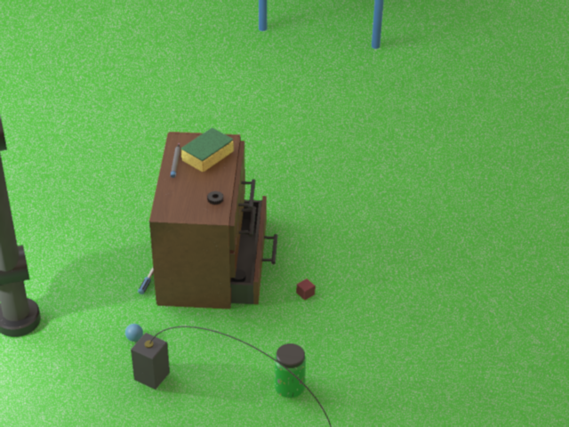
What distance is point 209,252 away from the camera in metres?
2.734

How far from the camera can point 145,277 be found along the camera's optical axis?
9.645 feet

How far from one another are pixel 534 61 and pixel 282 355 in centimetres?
158.7

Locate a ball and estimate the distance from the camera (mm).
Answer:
(133, 332), 2746 mm

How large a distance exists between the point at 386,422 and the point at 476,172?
949 millimetres

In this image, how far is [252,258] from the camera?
2.982 metres

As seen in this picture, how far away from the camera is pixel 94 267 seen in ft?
9.725

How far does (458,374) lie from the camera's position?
2.710m

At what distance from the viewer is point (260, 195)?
318.6 cm

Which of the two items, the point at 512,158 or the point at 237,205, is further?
the point at 512,158

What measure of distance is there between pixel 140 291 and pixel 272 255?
34.2 centimetres

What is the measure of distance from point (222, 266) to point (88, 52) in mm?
1233

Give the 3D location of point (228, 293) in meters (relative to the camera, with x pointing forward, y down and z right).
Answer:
(2.822, 0.194, -0.136)

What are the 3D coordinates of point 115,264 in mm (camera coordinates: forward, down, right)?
(2972, 131, -435)

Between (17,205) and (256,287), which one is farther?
(17,205)

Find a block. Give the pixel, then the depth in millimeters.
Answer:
(305, 289), 2866 millimeters

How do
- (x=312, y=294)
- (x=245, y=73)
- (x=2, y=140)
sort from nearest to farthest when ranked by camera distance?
(x=2, y=140), (x=312, y=294), (x=245, y=73)

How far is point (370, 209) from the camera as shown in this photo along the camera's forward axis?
314.8cm

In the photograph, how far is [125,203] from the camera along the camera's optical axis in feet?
10.346
